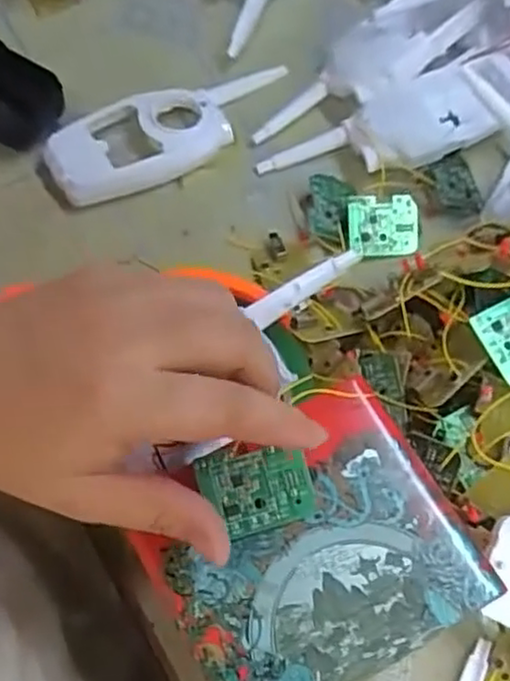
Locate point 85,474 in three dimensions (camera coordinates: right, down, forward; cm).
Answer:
(-5.7, 4.7, 22.4)

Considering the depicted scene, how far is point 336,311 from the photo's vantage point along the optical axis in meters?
0.411

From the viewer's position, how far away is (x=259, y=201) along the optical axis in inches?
17.72

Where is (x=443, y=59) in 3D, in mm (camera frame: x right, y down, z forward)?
(118, -166, 477)

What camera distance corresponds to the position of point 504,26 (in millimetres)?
493

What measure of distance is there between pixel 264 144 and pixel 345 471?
10.29 inches

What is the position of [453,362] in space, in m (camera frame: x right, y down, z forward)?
(0.100, 0.015, 0.348)

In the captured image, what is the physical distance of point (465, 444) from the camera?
0.335m

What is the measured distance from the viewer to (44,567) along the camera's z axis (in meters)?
0.412

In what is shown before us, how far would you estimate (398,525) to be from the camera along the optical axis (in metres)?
0.259

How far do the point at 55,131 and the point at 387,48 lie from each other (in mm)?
207

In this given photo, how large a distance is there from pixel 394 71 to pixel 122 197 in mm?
179

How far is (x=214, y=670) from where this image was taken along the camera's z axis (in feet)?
0.757

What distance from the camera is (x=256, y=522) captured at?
0.255 metres

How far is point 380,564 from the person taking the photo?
251 mm
